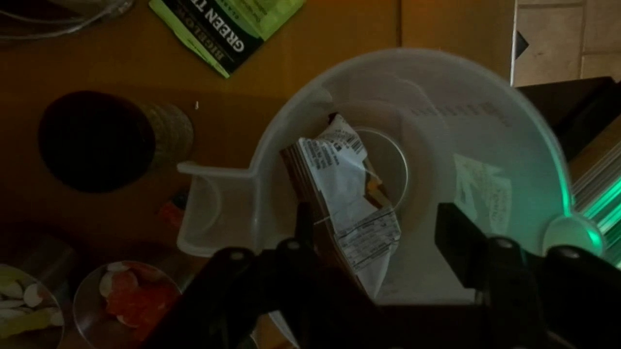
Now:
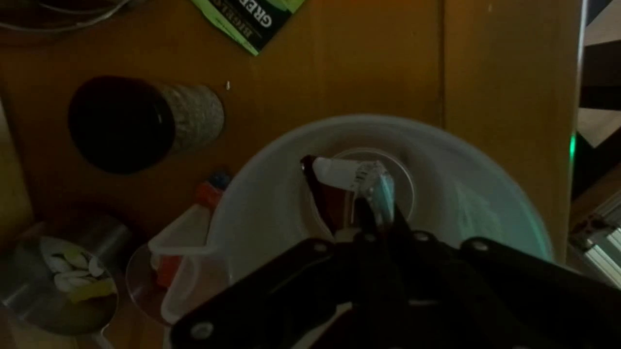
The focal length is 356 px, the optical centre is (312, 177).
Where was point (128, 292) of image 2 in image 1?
[74, 322]
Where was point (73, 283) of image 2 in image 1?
[3, 315]
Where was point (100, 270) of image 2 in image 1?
[38, 299]
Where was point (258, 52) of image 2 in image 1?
[229, 75]
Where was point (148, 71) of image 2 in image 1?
[112, 87]
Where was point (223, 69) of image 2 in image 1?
[193, 89]
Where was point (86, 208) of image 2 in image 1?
[26, 230]
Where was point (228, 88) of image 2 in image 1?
[196, 108]
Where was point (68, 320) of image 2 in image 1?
out of view
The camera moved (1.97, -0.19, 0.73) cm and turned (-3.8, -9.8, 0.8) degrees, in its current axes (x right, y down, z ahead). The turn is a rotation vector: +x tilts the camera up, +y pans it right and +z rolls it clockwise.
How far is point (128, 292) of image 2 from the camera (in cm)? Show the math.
Same point in image 1: (74, 322)
Lens distortion: small
With the camera's turn undone = (74, 322) rotated by (3.8, 9.8, -0.8) degrees = (160, 286)
Parallax in x = 160 - 128 = 32 px
Pixels from centre = 160 - 312 = -152 px
Depth = (focal length * move right - pixels from centre * move ahead) / parallax = (356 * 1.97 - (-152) * 0.73) / 32 = (701.32 - (-110.96)) / 32 = 812.28 / 32 = 25.4 cm
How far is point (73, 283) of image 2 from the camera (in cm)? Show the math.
Same point in image 1: (3, 315)
Lens distortion: small
With the camera's turn undone = (3, 315) rotated by (3.8, 9.8, -0.8) degrees = (103, 278)
Parallax in x = 103 - 73 = 30 px
Pixels from centre = 103 - 312 = -209 px
Depth = (focal length * move right - pixels from centre * move ahead) / parallax = (356 * 1.97 - (-209) * 0.73) / 30 = (701.32 - (-152.57)) / 30 = 853.89 / 30 = 28.5 cm
